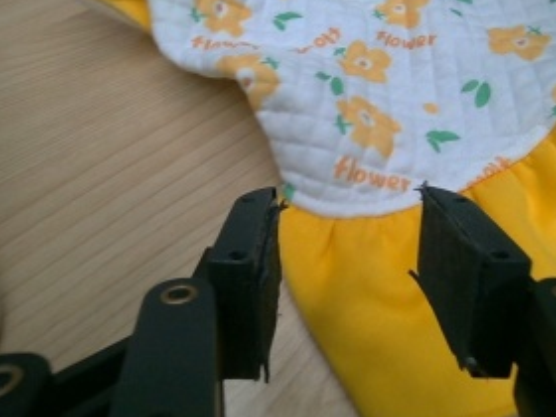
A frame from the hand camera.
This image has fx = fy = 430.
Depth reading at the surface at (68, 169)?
7.4 in

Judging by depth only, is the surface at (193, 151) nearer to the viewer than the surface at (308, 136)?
no

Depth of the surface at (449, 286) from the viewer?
3.3 in

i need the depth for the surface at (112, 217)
6.8 in

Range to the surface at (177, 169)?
7.3 in

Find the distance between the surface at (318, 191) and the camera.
6.5 in

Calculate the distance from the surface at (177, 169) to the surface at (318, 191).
2.4 in

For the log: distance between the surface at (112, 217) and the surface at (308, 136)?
3.3 in

